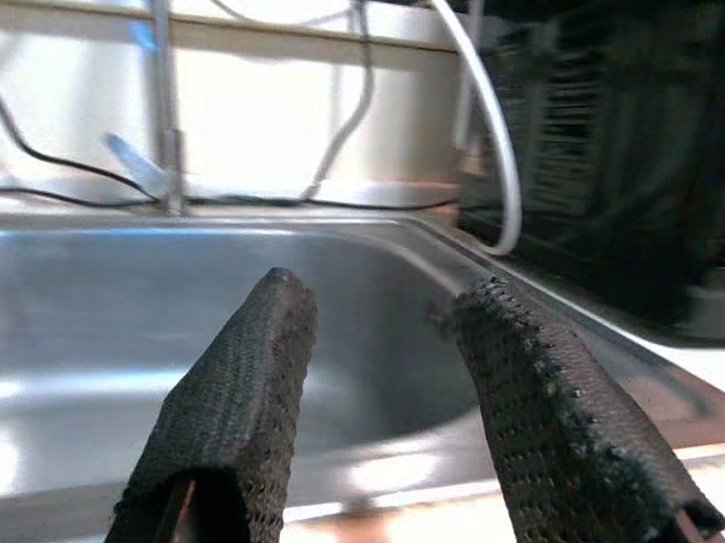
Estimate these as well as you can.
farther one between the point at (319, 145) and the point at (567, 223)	the point at (319, 145)
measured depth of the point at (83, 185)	52.9 cm
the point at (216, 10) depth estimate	49.4 cm
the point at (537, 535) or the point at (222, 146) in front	the point at (537, 535)
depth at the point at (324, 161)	60.2 cm
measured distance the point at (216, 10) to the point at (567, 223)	40.8 cm
